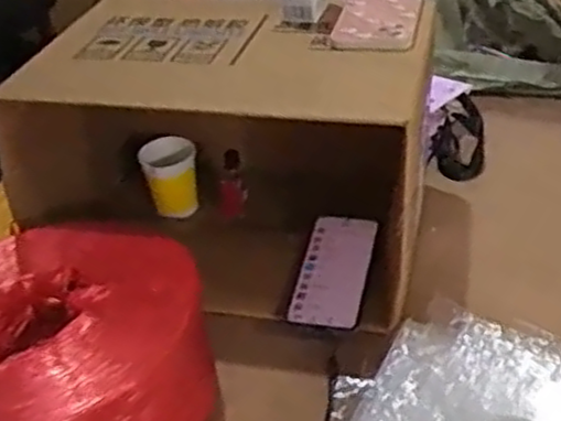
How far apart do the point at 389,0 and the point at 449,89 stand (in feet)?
1.091

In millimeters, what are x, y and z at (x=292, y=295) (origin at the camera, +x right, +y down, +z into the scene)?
(13, 88, 809)

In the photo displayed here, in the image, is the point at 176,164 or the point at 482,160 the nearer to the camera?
the point at 176,164

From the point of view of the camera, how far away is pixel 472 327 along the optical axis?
28.71 inches

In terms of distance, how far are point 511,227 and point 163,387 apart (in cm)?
47.7

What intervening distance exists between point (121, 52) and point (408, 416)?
0.455 m

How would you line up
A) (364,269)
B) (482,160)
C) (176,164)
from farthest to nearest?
1. (482,160)
2. (176,164)
3. (364,269)

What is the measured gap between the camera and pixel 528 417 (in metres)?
0.657

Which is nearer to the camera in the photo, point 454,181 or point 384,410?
point 384,410

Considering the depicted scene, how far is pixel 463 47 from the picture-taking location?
54.12 inches

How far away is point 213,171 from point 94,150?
199 millimetres

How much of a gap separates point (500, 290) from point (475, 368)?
0.165 metres

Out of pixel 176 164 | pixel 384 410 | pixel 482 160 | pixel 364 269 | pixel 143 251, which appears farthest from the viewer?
pixel 482 160

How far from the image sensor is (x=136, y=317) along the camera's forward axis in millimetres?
646

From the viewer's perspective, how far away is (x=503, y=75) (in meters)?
1.258

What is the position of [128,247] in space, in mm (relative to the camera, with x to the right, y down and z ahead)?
(-149, 36, 768)

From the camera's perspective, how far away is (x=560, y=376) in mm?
688

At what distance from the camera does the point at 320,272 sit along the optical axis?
83.6cm

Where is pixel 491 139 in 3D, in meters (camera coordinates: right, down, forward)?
(0.288, -0.097, 1.073)

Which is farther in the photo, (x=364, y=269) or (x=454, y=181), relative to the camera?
(x=454, y=181)

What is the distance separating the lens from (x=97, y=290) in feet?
2.227

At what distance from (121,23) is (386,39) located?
0.294 meters

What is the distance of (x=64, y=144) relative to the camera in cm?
75.4
